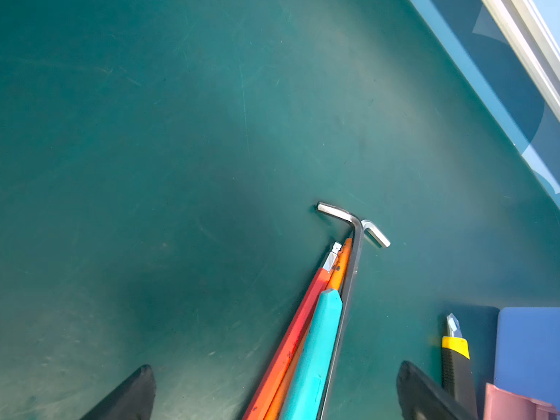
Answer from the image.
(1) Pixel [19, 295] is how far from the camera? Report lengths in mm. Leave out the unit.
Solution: 113
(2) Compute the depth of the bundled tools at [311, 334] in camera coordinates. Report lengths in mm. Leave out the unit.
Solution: 162
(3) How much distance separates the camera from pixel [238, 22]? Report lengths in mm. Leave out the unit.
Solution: 214
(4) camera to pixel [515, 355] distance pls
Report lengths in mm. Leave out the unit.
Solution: 251
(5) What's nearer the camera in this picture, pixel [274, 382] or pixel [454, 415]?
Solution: pixel [454, 415]
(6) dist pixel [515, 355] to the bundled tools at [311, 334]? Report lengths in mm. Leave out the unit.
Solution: 253
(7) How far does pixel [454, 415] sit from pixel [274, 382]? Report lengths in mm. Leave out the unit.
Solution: 115
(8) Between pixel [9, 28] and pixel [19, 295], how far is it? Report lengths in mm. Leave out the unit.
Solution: 137
